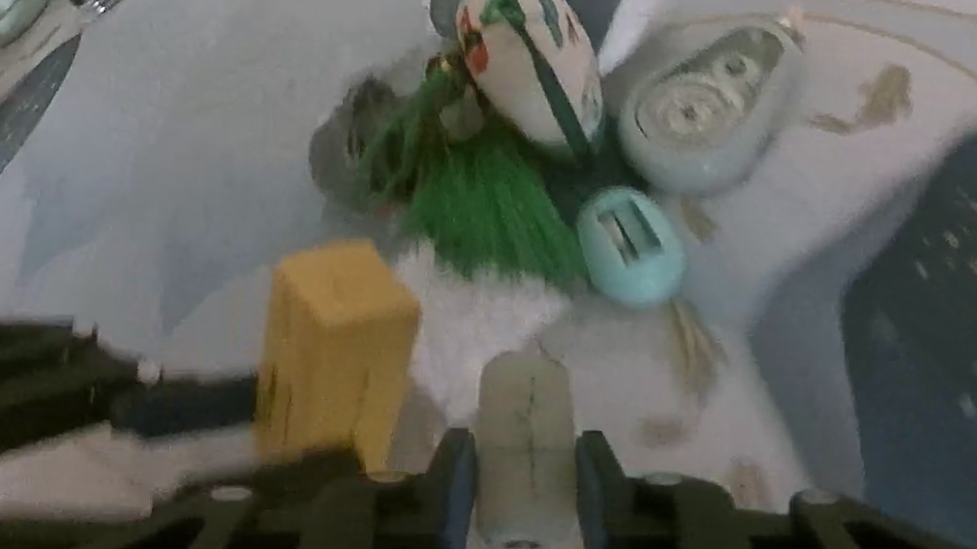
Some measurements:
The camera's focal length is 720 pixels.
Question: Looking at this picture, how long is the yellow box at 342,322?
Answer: I make the yellow box at 342,322 about 5.7 centimetres.

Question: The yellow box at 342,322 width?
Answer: About 3.9 centimetres.

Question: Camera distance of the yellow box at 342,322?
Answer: 17.1 centimetres.

